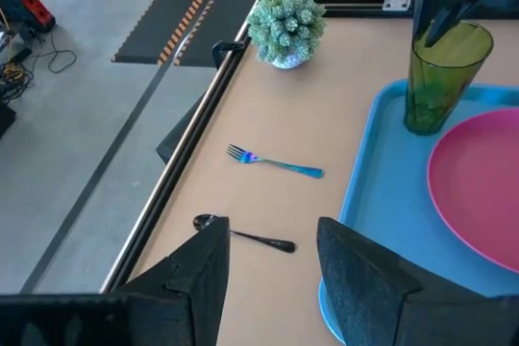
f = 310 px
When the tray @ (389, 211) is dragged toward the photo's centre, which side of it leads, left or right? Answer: left
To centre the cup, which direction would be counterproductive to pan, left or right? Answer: left
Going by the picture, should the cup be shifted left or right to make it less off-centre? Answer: left
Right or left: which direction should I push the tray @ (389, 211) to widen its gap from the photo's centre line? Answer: right
